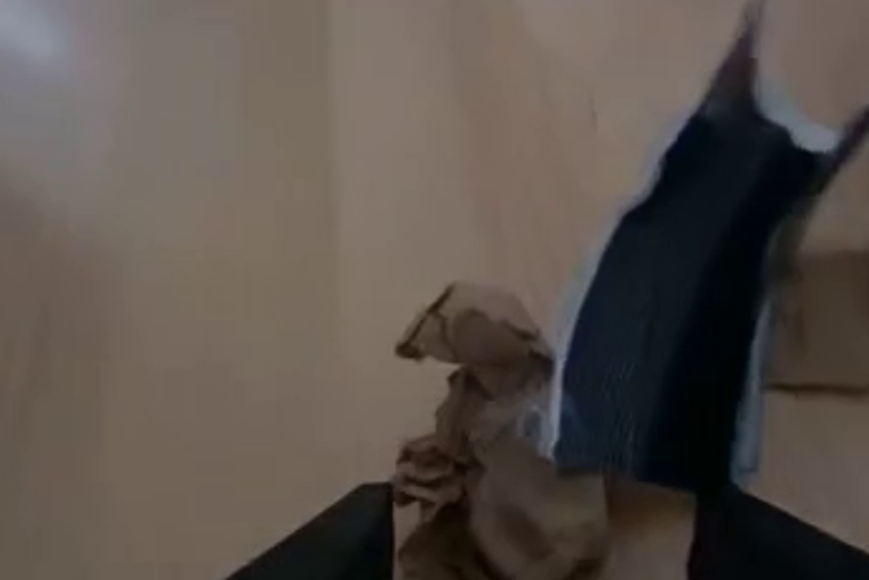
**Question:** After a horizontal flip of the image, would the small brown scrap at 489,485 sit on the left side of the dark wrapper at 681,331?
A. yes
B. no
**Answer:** B

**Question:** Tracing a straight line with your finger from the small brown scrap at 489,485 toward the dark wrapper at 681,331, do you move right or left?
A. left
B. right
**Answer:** B

